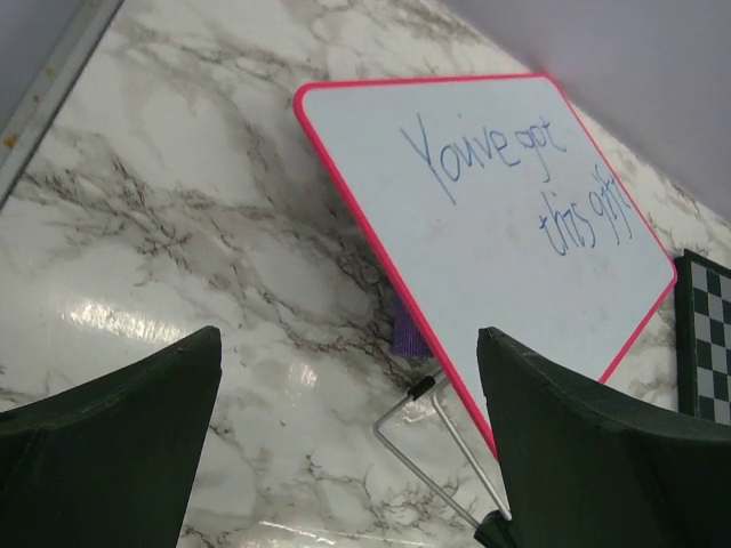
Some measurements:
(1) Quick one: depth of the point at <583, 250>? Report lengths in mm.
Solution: 427 millimeters.
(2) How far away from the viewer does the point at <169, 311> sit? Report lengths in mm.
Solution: 314 millimeters.
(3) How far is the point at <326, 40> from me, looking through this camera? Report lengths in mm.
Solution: 414 millimeters.
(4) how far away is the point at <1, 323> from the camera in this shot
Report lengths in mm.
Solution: 269 millimeters.
